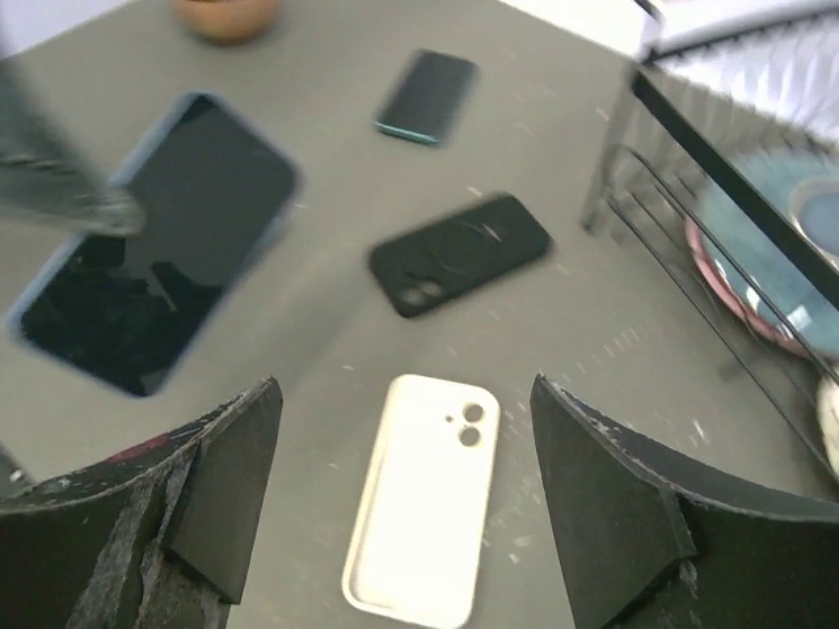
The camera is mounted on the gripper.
**Question:** Tell me the gap between the fingertips and the blue phone near 421,112. Answer in m. Roughly is fine.
**Answer:** 0.44 metres

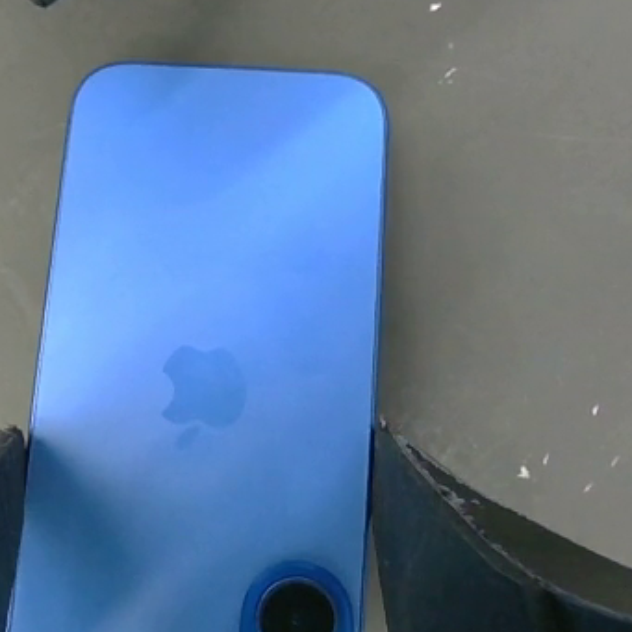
**Question:** Tell me the gap between the fingertips and the blue phone near 188,612. Answer in m. Roughly is fine.
**Answer:** 0.03 metres

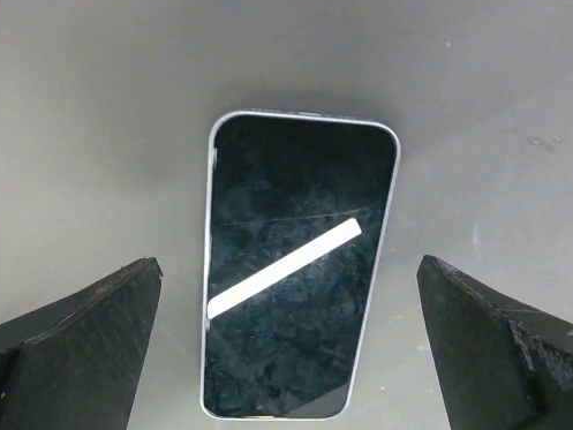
**Question:** Tell me the gap between the fingertips and the phone near 302,181. Answer in m. Roughly is fine.
**Answer:** 0.04 metres

